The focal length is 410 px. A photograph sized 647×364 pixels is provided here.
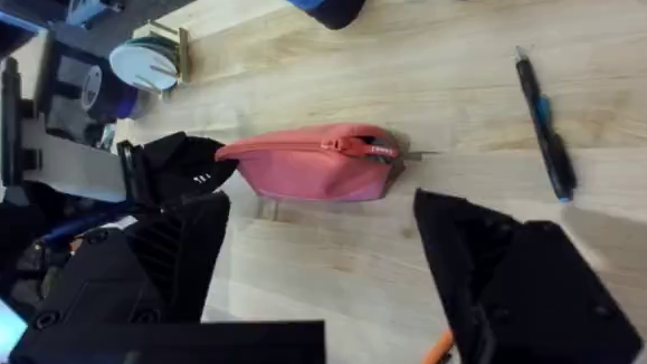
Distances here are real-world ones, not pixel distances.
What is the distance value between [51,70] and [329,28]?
6.743 ft

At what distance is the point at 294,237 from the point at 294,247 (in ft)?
0.042

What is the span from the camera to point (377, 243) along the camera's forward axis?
446 mm

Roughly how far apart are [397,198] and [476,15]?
20.3 cm

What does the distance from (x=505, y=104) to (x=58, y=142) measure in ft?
1.447

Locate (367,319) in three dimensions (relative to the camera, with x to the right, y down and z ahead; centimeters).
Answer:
(4.6, 14.7, 44.0)

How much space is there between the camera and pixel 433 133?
420 millimetres

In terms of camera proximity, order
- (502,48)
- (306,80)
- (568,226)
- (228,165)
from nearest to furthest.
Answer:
(568,226) → (502,48) → (228,165) → (306,80)

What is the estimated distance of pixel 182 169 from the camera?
0.492 metres

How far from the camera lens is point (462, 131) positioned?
1.313ft

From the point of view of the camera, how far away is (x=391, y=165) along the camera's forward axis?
0.443 m

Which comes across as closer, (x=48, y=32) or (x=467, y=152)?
(x=467, y=152)

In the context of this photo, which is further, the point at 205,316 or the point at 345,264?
the point at 205,316

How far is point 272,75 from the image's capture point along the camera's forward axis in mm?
605

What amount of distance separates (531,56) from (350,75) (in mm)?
207

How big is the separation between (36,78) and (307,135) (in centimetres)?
216.8

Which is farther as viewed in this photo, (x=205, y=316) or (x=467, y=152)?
(x=205, y=316)

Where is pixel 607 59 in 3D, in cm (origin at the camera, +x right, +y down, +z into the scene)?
(22.9, -9.9, 32.9)

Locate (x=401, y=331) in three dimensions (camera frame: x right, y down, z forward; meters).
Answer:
(0.078, 0.148, 0.412)

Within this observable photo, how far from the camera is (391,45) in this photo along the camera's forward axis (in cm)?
47.0

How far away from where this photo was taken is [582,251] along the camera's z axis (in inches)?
12.69

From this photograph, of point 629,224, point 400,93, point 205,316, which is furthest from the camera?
point 205,316

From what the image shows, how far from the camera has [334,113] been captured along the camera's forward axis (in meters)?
0.512
